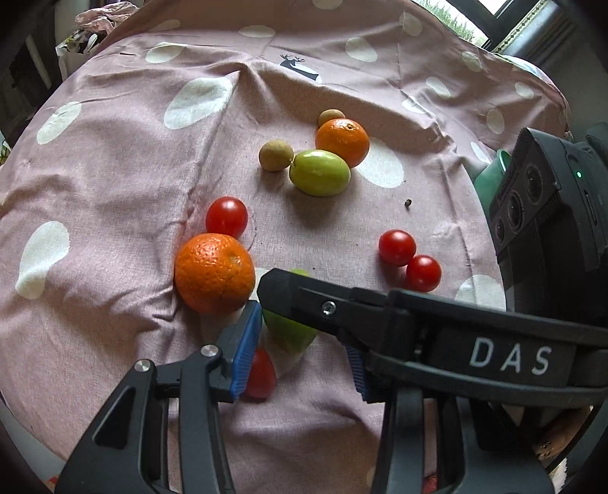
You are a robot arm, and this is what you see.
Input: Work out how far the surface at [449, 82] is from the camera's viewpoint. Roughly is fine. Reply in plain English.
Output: I'd say 36 centimeters.
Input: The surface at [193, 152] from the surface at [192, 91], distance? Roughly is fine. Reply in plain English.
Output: I get 9 centimeters.
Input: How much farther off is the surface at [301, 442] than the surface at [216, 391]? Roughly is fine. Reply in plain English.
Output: Around 2 centimeters, I think.
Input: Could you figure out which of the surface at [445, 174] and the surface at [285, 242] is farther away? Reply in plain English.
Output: Looks like the surface at [445, 174].
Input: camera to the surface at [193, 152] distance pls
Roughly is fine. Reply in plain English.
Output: The depth is 13 centimeters.
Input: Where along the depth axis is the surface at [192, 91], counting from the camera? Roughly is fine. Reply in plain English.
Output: Estimated at 15 centimeters.
